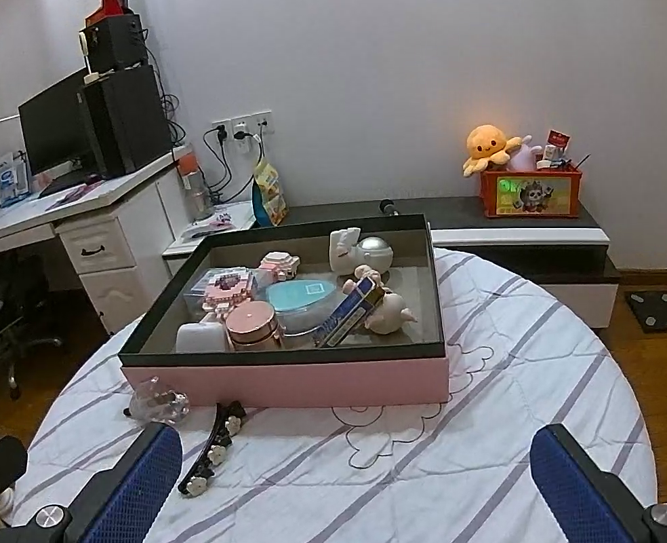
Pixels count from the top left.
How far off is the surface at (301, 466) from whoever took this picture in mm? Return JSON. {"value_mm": 270}
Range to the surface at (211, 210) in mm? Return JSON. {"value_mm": 1573}
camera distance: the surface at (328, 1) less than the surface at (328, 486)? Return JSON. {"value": false}
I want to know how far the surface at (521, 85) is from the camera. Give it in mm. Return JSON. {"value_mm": 1218}
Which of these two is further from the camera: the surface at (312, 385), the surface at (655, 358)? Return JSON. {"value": "surface at (655, 358)"}
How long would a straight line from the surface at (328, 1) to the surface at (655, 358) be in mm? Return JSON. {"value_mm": 1633}
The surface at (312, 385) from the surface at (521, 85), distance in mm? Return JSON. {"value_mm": 1333}
